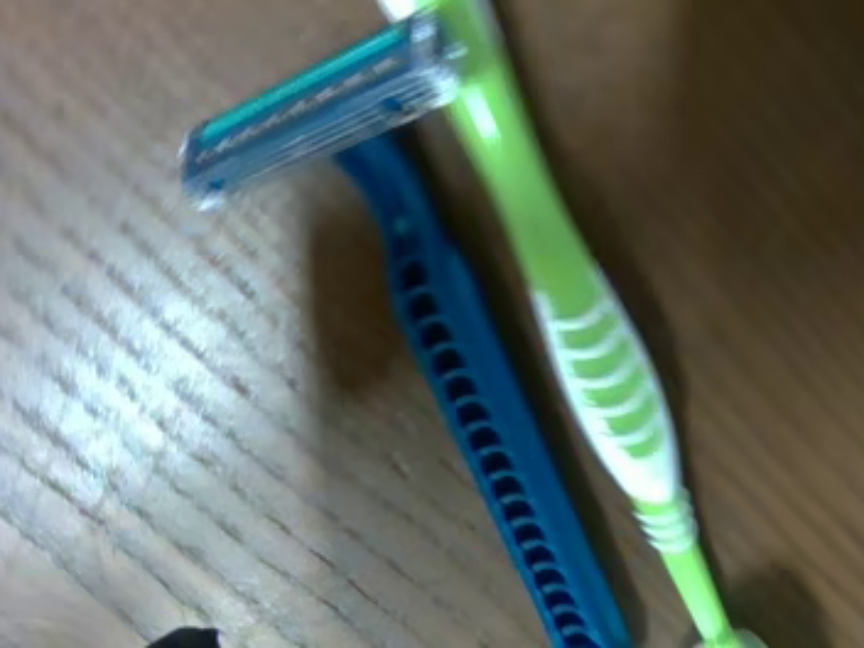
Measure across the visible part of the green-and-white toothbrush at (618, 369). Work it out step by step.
Real size: about 1.3 cm
Opposite edges: (566, 392), (647, 357)
Size in pixels = sqrt((647 - 566)^2 + (392 - 357)^2) = 88 px
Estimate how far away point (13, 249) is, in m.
0.113
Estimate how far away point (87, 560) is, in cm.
12.8
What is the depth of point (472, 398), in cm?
12.2
